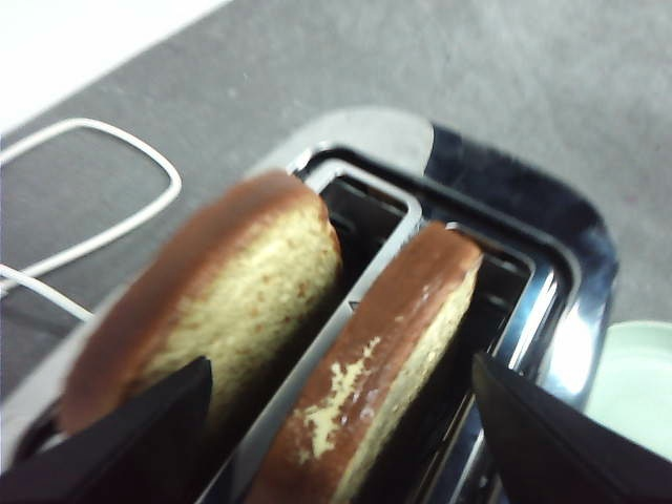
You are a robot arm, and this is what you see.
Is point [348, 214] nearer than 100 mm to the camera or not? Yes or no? No.
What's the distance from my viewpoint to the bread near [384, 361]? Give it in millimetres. 116 mm.
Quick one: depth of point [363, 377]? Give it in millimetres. 113 mm.
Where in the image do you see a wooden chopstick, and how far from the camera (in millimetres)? Not in this picture.
